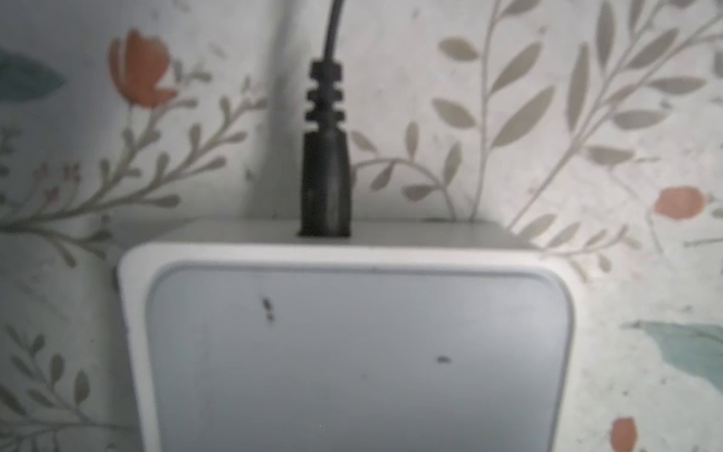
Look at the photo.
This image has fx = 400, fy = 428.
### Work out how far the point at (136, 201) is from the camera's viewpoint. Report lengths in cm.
Estimated at 7.7 cm.

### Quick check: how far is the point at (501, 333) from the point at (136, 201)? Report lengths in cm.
Estimated: 6.9 cm.

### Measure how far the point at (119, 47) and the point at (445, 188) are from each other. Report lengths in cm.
Roughly 6.2 cm in a straight line.

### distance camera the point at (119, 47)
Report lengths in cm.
Roughly 7.3 cm from the viewpoint.

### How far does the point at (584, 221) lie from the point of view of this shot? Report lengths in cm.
It's about 8.1 cm away.

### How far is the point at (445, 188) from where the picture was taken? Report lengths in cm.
I'd estimate 7.9 cm.

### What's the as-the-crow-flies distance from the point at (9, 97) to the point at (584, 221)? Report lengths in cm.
Close to 10.9 cm.

